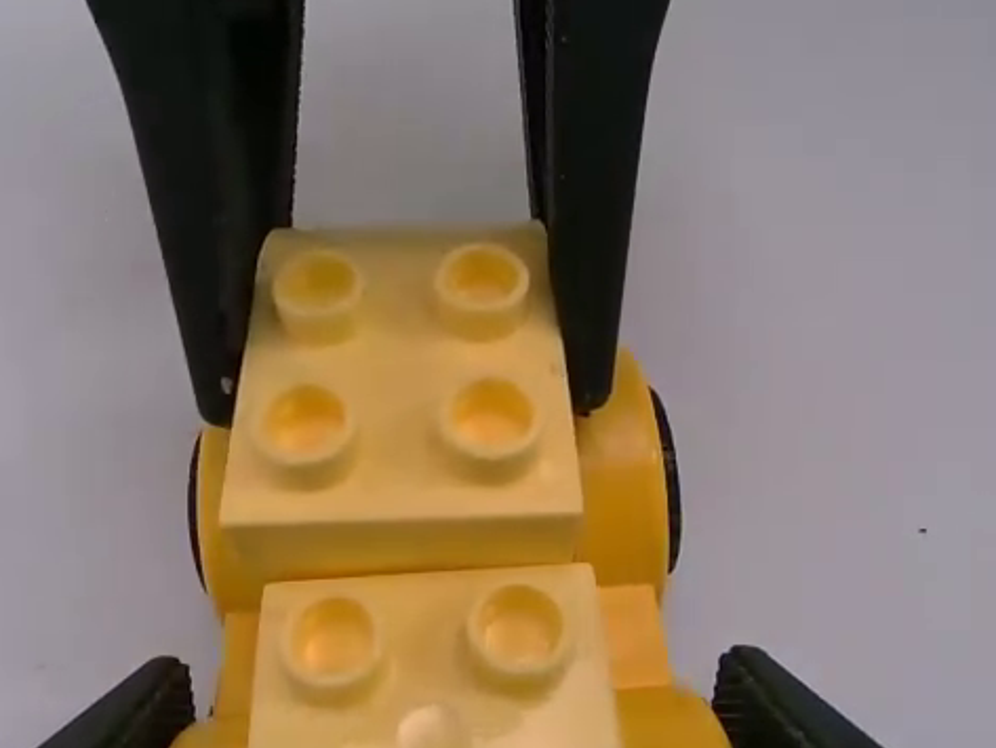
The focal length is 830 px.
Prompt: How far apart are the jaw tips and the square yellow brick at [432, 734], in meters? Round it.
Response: Distance is 0.03 meters.

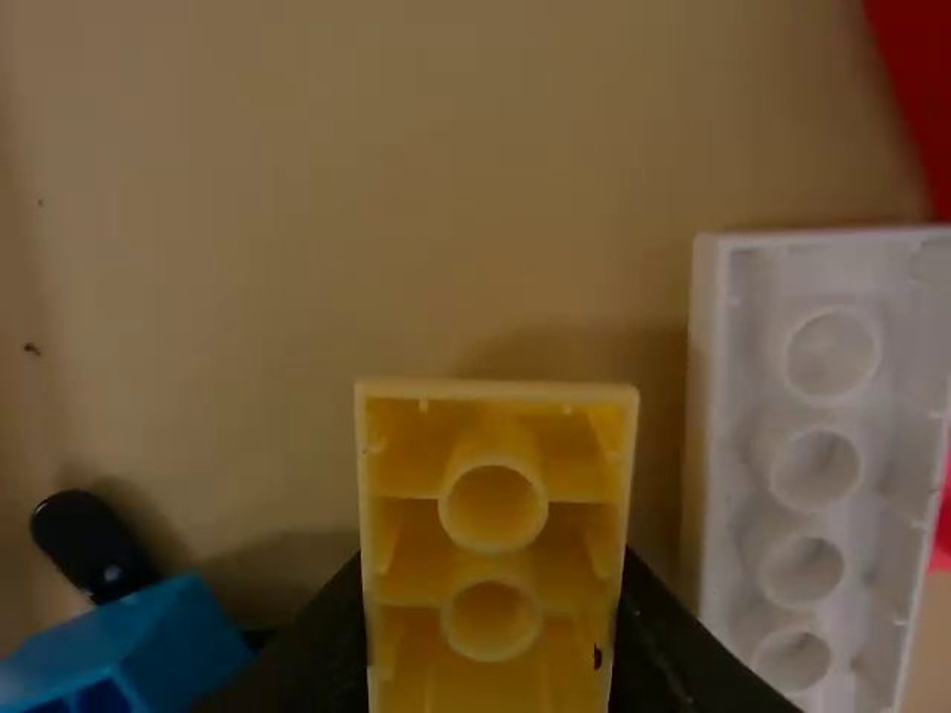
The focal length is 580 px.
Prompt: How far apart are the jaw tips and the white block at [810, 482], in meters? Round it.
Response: Distance is 0.05 meters.

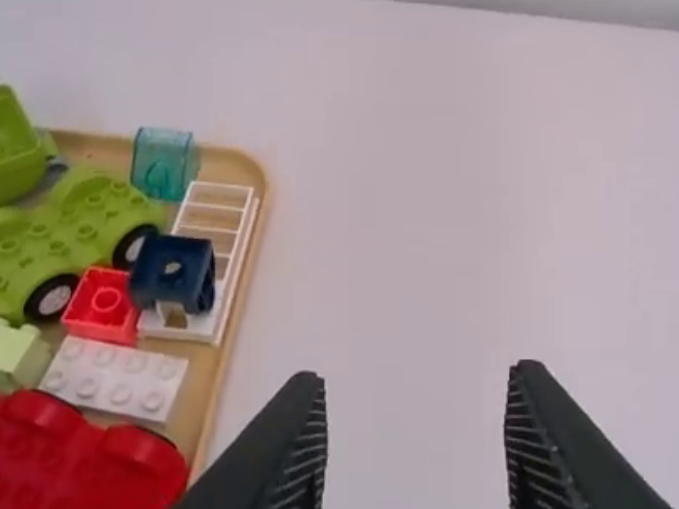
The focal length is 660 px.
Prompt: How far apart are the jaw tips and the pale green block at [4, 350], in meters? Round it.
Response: Distance is 0.28 meters.

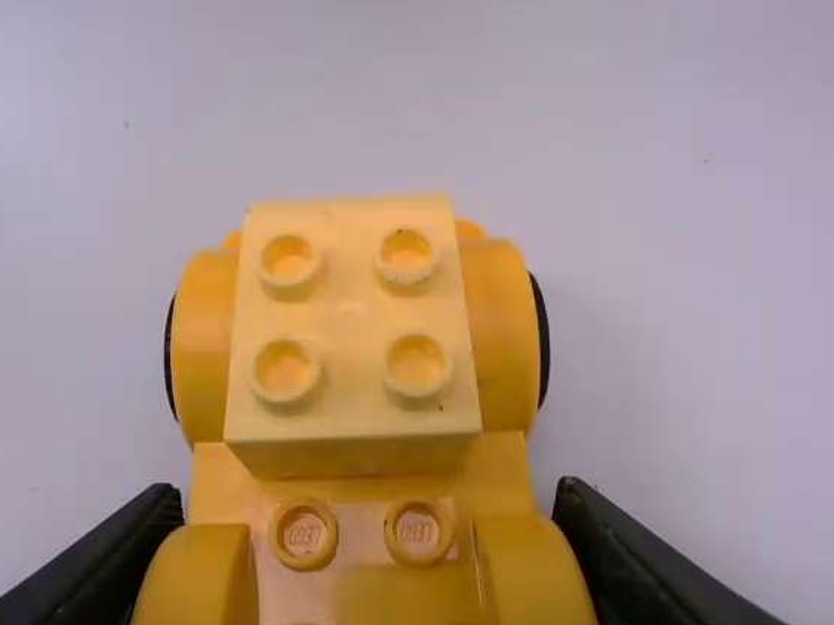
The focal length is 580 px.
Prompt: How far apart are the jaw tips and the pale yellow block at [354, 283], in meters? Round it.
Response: Distance is 0.04 meters.

